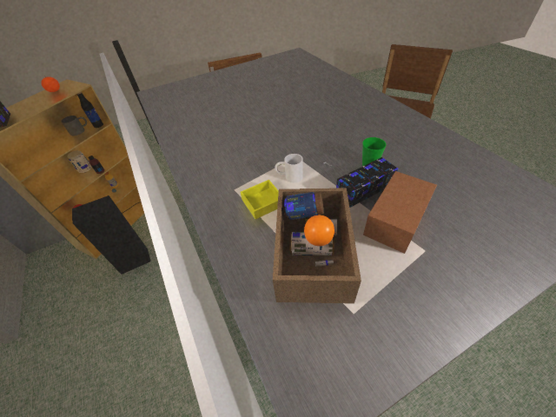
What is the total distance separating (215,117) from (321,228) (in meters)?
0.943

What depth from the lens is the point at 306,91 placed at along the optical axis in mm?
1513

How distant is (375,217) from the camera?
0.787m

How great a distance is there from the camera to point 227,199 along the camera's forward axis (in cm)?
100.8

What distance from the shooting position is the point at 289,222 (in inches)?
35.90

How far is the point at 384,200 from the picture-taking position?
82.8 centimetres

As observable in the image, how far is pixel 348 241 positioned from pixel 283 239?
21.8 centimetres

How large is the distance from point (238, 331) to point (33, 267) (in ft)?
5.239

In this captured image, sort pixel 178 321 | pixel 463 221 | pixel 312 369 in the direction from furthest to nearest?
pixel 463 221 → pixel 312 369 → pixel 178 321

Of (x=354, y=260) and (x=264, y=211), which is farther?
(x=264, y=211)

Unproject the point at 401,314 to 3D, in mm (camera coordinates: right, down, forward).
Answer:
(305, 260, 698)

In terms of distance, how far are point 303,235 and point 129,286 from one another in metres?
1.563

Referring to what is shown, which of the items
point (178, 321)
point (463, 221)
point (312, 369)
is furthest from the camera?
point (463, 221)

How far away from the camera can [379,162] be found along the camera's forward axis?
971mm

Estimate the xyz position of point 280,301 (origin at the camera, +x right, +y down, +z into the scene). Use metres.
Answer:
(0.006, 0.240, 0.734)

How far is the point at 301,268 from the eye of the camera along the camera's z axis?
2.616 feet

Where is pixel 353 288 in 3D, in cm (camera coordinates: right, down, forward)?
(17.6, 18.8, 66.4)

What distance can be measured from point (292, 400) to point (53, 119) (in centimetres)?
203.5

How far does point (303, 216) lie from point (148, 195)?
411 mm

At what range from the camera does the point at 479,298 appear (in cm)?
71.1

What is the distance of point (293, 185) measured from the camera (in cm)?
103.2

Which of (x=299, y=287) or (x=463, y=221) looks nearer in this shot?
(x=299, y=287)
